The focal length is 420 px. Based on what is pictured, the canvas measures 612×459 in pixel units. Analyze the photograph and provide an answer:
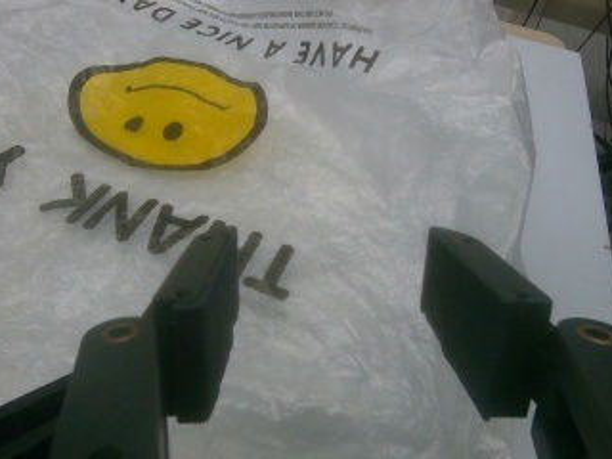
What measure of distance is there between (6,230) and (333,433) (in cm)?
16.4

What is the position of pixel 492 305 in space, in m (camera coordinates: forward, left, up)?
(0.074, -0.033, -0.013)

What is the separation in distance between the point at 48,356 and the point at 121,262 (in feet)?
0.150

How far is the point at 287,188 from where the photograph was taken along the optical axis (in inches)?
8.59

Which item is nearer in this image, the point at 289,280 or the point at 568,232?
the point at 289,280

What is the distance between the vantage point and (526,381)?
0.073 metres

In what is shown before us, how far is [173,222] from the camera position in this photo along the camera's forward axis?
0.638 feet

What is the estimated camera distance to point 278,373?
15.6cm

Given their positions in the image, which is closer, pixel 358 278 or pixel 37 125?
pixel 358 278

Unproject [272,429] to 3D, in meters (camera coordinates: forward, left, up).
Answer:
(0.143, 0.012, -0.069)

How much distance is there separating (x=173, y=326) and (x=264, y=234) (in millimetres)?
128

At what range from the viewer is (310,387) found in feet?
0.506

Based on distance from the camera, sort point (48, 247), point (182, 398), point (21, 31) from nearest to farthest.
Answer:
point (182, 398) < point (48, 247) < point (21, 31)

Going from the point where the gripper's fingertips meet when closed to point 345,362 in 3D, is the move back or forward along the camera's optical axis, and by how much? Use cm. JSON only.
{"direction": "forward", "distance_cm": 5.0}

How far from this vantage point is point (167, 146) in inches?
8.80

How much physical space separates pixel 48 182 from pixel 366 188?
162mm

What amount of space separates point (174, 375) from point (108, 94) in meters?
0.223

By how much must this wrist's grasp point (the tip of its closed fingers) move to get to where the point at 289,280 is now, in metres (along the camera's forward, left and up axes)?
(0.070, 0.013, -0.016)

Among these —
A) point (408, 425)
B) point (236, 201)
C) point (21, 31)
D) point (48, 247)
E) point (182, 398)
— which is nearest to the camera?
point (182, 398)

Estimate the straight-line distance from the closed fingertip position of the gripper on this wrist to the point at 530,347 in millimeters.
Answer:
54

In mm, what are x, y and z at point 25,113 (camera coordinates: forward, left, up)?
(234, 162, 67)

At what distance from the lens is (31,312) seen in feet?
0.518

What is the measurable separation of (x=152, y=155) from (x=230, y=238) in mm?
142

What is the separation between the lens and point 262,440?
0.140 m

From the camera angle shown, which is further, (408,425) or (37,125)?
(37,125)

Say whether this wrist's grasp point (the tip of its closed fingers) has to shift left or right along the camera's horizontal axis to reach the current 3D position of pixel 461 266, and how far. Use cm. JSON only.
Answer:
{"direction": "right", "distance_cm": 2.6}

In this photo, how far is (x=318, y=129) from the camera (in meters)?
0.238
